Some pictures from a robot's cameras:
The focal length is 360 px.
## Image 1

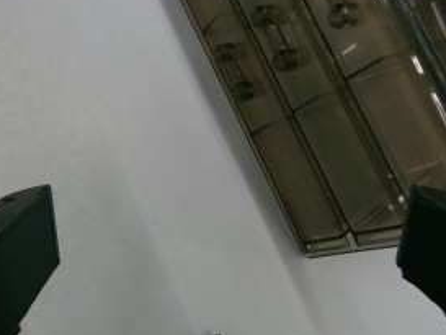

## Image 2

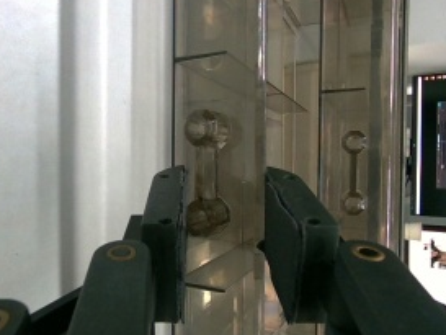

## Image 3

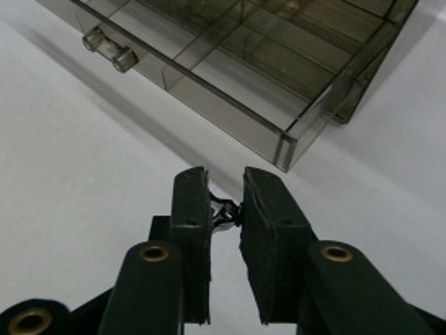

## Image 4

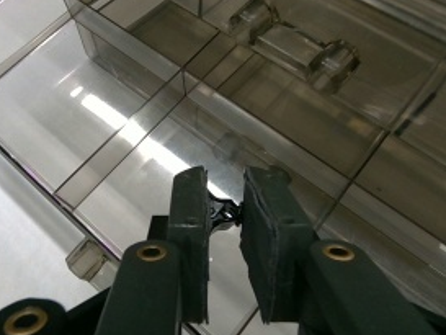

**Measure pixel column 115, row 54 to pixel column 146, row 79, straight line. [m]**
0.020 meters.

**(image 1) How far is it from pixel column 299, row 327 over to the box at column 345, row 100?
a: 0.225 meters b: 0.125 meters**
b

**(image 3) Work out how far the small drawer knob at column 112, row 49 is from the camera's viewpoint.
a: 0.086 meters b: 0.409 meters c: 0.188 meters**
c

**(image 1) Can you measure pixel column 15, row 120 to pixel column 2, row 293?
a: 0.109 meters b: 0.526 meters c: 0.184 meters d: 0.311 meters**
a

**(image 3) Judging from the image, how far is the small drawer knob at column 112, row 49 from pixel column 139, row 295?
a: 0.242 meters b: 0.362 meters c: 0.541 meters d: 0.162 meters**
d

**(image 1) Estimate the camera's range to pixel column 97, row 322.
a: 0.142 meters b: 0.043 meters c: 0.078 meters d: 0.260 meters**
a

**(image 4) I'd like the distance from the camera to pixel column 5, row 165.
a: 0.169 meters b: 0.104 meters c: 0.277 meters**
a

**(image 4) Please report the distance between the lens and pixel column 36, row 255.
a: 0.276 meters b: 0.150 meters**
b

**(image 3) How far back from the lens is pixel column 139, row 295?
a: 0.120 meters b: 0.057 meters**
b

